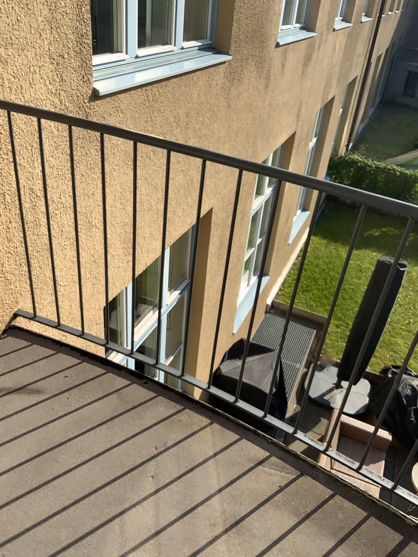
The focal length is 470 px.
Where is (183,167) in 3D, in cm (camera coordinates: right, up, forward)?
(-21, 85, 361)

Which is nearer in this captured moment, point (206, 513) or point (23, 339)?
point (206, 513)

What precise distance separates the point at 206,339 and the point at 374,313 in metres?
0.65

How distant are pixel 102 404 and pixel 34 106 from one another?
4.08 feet

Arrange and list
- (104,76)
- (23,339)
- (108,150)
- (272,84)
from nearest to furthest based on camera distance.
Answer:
1. (23,339)
2. (104,76)
3. (108,150)
4. (272,84)

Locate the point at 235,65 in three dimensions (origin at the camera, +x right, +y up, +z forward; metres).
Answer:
(0.21, 1.80, 3.96)

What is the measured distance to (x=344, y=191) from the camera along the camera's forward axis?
4.21ft

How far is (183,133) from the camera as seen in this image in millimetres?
3352

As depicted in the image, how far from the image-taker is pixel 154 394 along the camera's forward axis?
193 centimetres

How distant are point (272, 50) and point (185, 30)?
1397 millimetres

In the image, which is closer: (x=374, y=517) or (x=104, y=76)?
(x=374, y=517)

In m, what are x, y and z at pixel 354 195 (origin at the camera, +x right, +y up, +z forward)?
(0.40, 0.22, 1.28)

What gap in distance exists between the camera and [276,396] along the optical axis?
5.79ft

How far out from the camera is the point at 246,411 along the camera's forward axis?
1854mm

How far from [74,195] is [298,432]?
1.25 meters

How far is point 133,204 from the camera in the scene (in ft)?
8.16

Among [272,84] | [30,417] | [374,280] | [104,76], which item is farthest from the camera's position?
[272,84]

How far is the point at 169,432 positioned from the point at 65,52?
1650 millimetres

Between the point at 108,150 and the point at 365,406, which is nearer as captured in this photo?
the point at 365,406

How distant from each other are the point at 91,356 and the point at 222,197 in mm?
2672

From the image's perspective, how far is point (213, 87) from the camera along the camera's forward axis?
12.0 feet

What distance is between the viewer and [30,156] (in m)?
2.00

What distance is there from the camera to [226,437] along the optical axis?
1780 millimetres
